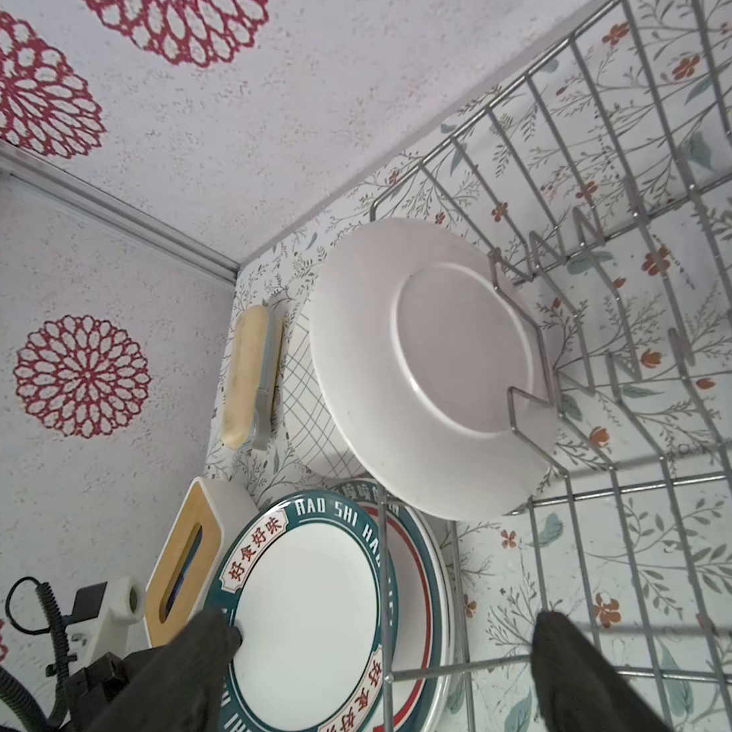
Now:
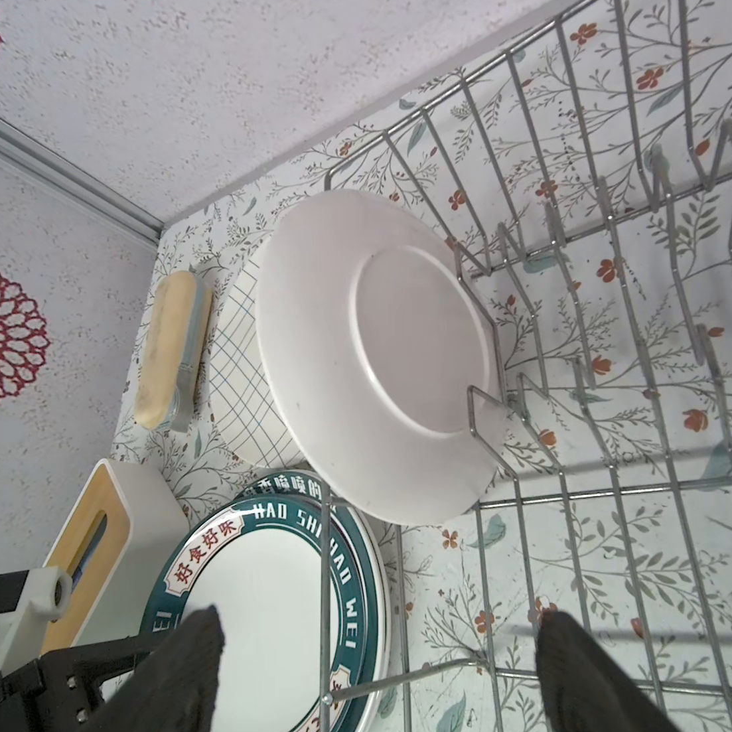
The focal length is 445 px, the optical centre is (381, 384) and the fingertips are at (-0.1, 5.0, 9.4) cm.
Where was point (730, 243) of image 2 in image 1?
out of view
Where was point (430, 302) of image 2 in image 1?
[471, 313]
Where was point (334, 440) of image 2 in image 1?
[384, 443]
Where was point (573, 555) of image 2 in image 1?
[629, 550]
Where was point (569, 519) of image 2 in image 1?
[623, 515]
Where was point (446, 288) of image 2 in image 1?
[486, 298]
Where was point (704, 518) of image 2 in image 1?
out of view
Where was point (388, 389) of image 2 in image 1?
[430, 395]
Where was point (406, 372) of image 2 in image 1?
[449, 378]
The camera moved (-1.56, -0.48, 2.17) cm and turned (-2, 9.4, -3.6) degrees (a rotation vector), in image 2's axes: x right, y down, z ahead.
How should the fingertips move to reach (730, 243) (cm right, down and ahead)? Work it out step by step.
In image 1: out of view, so can't triangulate
Depth ~ 23.2 cm
Right of the camera ~ 18.3 cm
Down from the camera ~ -6.9 cm
From the fingertips = (right, down, depth) - fingertips = (18.3, -6.9, 23.2) - (-0.1, 5.0, 9.4) = (18.4, -11.9, 13.8) cm
Would closing now pinch that exact spot? no
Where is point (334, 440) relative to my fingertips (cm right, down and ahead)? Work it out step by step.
In image 1: (384, 443)
Lens distortion: small
With the camera's turn undone = (384, 443) rotated by (2, -9.4, 3.6) degrees = (307, 426)
Shift in x = 307 - 334 = -27 px
Pixels from centre = 307 - 381 = -74 px
Depth = (focal length * move right - pixels from centre * move ahead) / shift = (445 * (-1.56) - (-74) * 2.17) / (-27) = (-694.2 - (-160.58)) / (-27) = -533.62 / (-27) = 19.8 cm
Right of the camera ~ -2.0 cm
Down from the camera ~ 2.3 cm
From the fingertips = (right, down, depth) - fingertips = (-2.0, 2.3, 19.8) - (-0.1, 5.0, 9.4) = (-1.9, -2.7, 10.4) cm
Would closing now pinch that exact spot? no
